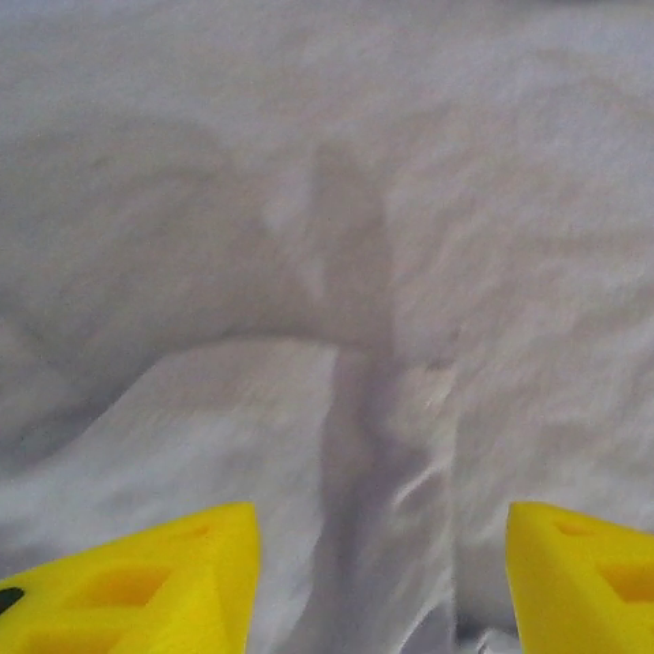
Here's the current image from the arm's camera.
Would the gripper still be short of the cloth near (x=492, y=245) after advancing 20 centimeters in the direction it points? no
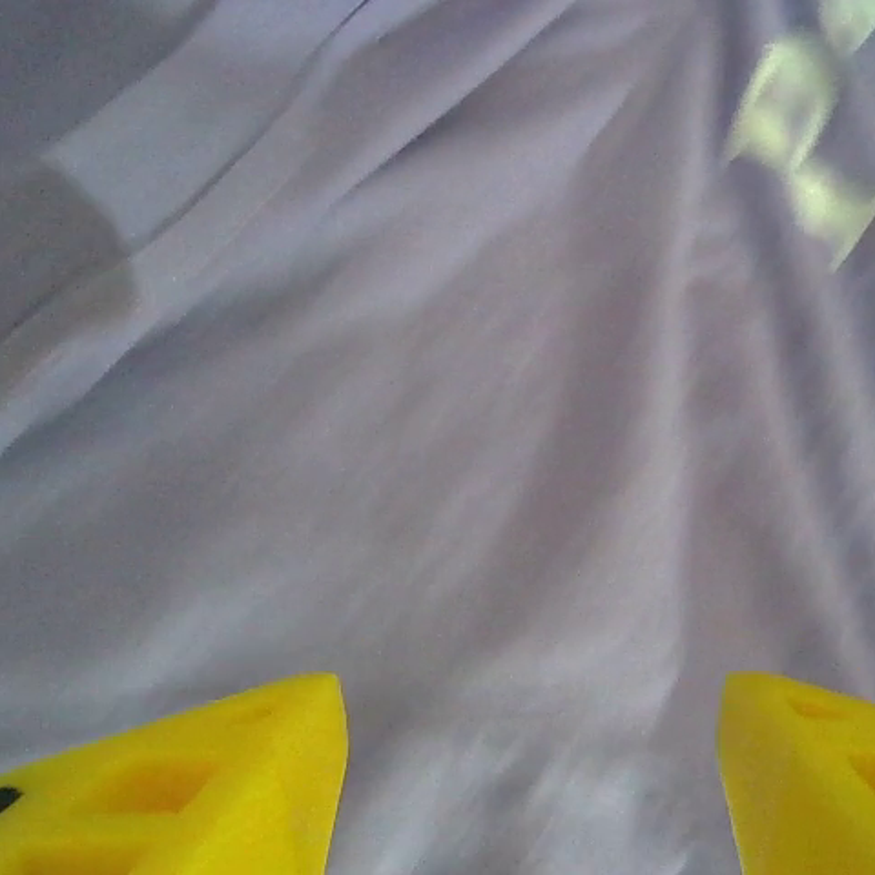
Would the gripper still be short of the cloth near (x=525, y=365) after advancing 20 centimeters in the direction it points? no
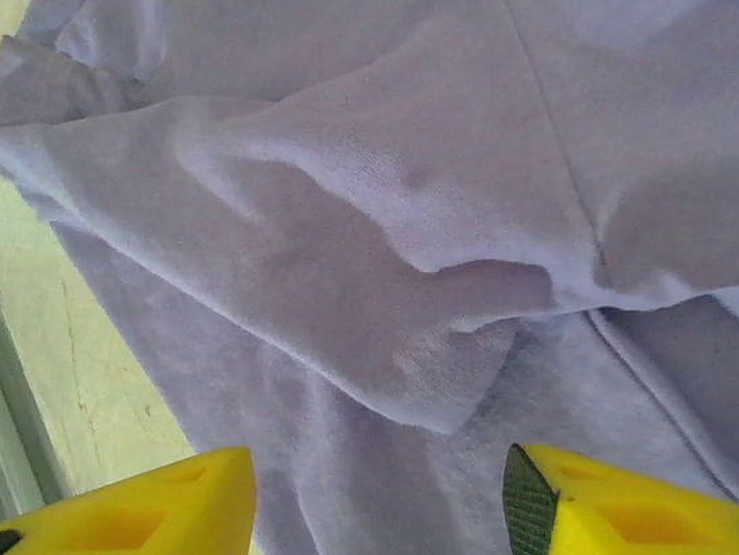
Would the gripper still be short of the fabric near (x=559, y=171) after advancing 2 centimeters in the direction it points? yes
